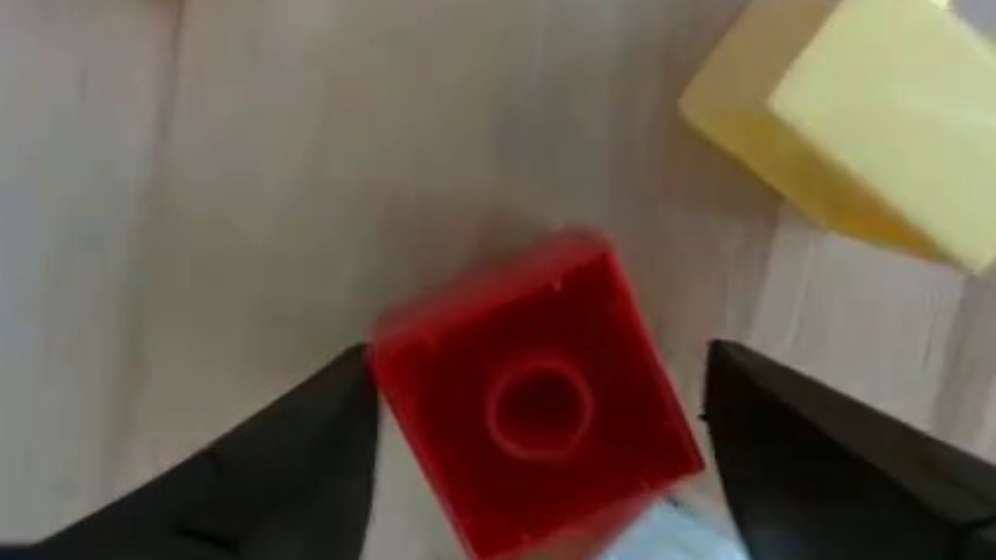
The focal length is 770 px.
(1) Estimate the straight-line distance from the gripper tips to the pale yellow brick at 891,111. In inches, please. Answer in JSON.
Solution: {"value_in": 2.2}
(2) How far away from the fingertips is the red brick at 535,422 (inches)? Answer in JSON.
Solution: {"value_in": 0.5}
